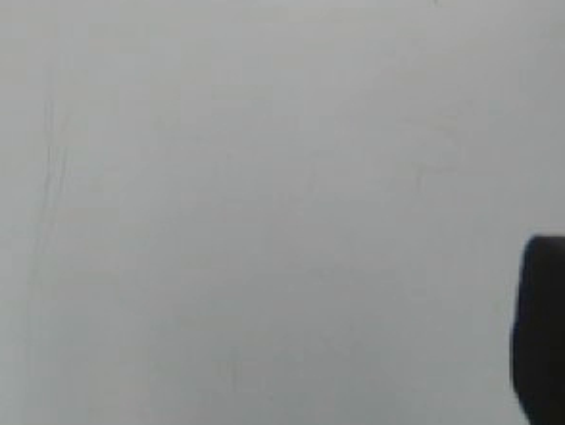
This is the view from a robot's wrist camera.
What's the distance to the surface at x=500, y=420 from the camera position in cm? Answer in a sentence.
The camera is 39.1 cm from the surface at x=500, y=420.

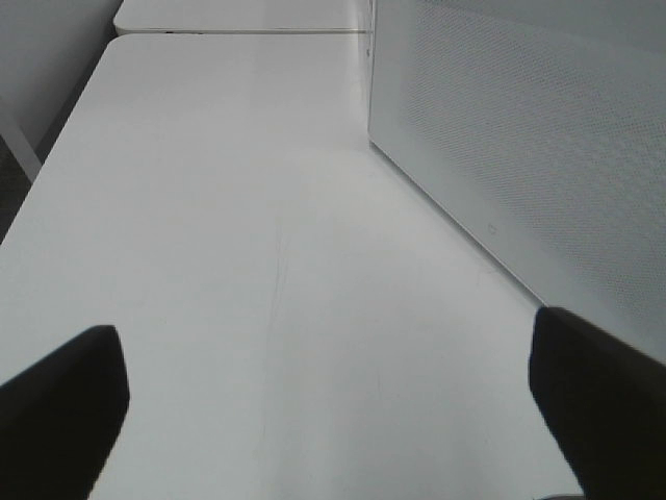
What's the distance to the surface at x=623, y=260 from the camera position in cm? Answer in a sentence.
The camera is 32.0 cm from the surface at x=623, y=260.

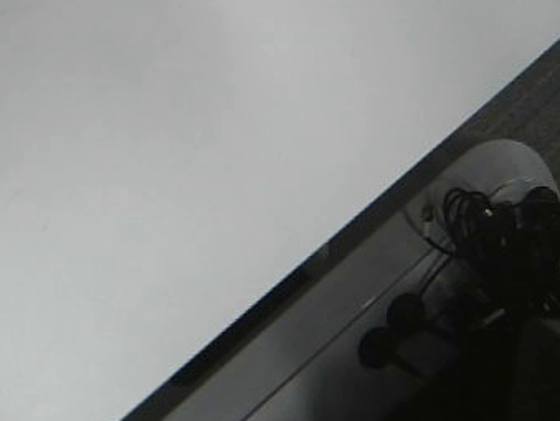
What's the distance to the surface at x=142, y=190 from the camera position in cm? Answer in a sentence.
The camera is 27.4 cm from the surface at x=142, y=190.

